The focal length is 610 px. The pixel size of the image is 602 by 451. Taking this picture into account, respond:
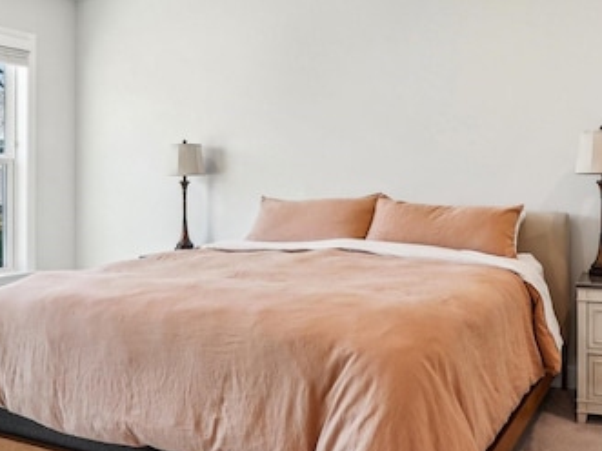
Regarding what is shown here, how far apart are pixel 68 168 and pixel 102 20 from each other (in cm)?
117

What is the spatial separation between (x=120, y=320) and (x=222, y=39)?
2.81 metres

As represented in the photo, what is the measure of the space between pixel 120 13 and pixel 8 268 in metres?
2.04

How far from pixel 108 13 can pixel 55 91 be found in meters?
0.71

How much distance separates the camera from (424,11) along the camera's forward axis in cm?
351

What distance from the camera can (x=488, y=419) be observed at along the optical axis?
1.79 meters

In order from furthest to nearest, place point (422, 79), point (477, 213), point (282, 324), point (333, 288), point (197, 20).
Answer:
1. point (197, 20)
2. point (422, 79)
3. point (477, 213)
4. point (333, 288)
5. point (282, 324)

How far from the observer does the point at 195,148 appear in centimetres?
428

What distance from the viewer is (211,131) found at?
441 centimetres

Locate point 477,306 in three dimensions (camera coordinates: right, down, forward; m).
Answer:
(0.59, 0.27, 1.97)

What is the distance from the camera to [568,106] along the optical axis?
307cm

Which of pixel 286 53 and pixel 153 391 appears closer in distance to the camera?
pixel 153 391

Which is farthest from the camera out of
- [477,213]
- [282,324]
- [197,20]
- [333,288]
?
[197,20]

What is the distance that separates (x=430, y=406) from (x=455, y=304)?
0.49 m

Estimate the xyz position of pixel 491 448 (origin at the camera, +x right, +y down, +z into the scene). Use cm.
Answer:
(61, 71, 191)

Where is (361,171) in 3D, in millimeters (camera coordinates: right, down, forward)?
(385, -340, 3787)

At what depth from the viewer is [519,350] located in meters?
2.21

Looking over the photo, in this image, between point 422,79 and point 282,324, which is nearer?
point 282,324

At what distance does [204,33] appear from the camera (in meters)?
4.40

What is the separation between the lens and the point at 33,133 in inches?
189

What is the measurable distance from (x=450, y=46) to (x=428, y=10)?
0.27 metres

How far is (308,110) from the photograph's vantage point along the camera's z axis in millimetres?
3981

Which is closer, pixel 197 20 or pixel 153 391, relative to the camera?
pixel 153 391
